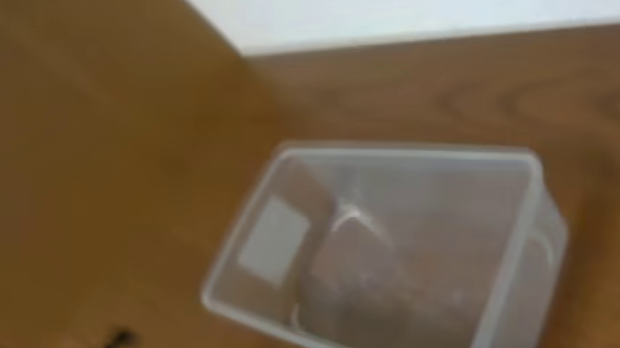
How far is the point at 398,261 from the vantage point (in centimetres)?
57.5

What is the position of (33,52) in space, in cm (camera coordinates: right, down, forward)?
(-38.3, -16.9, 89.7)

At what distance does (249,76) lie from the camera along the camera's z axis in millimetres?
1033

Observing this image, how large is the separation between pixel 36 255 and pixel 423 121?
2.017 ft

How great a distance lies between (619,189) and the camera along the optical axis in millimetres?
453

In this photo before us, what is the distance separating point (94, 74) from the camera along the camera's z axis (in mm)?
943

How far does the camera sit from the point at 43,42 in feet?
2.96

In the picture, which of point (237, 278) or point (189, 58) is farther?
point (189, 58)

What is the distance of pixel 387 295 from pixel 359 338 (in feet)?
0.16

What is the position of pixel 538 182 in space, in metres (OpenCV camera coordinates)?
(0.164, 0.006, 0.397)

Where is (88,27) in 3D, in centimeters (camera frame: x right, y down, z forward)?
(-32.1, -21.6, 93.3)

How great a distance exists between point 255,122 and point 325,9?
21.4cm

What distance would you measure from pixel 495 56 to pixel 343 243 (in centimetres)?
27.4

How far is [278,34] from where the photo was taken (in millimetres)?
944

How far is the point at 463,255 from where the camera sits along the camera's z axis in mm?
526

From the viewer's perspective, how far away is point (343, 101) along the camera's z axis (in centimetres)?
79.9

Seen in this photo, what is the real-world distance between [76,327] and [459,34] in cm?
70.8

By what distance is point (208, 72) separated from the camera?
1.04m

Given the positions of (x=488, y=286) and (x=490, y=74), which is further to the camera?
(x=490, y=74)

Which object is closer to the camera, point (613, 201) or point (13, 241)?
point (613, 201)

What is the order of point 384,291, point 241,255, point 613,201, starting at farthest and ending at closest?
point 241,255 → point 384,291 → point 613,201

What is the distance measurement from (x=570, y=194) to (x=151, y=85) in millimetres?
715

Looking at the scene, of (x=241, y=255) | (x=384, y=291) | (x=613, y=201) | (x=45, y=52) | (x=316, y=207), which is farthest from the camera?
(x=45, y=52)
